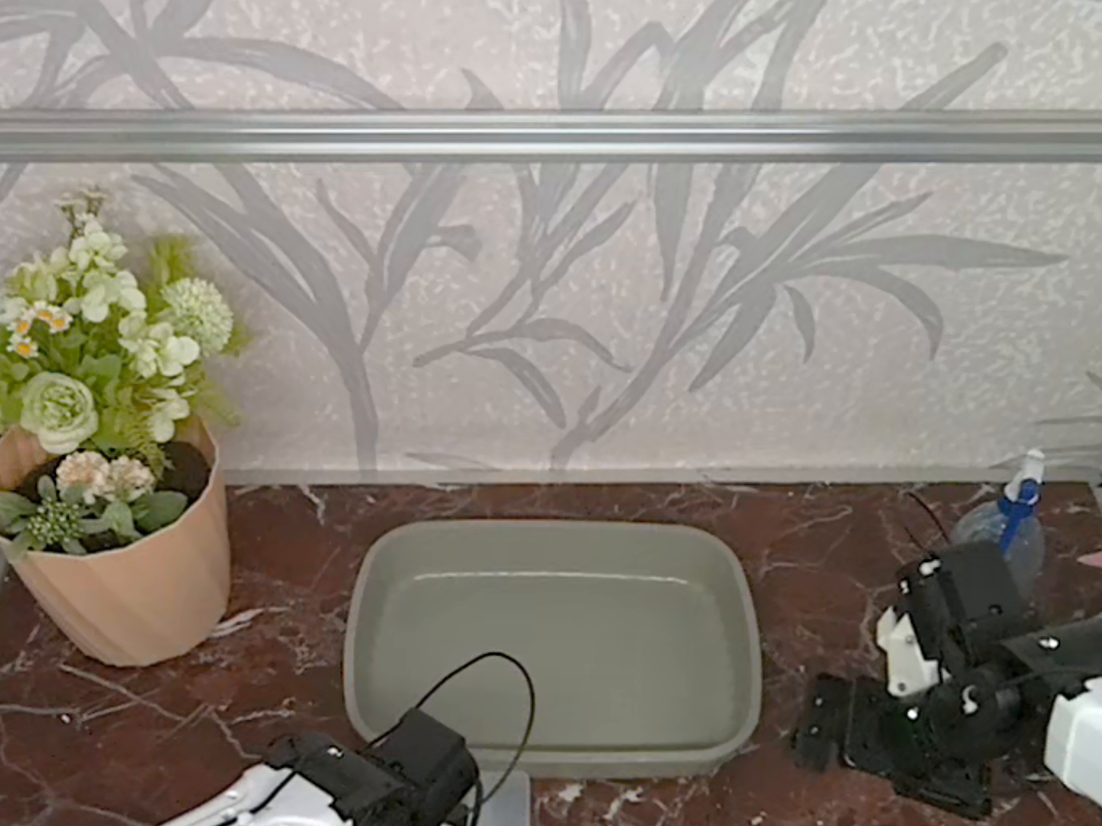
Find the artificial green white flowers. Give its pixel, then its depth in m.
(93, 362), 0.919 m
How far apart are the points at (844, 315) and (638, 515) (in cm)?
27.7
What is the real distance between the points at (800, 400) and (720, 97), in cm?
35.0
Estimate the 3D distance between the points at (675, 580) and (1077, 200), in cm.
48.7
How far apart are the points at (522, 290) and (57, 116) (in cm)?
42.0
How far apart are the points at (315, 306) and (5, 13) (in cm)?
34.0
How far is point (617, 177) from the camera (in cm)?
102.1
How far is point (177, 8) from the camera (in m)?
0.904
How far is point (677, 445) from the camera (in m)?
1.252
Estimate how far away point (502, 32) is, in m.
0.921
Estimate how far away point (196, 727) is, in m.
1.047
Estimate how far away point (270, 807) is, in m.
0.597
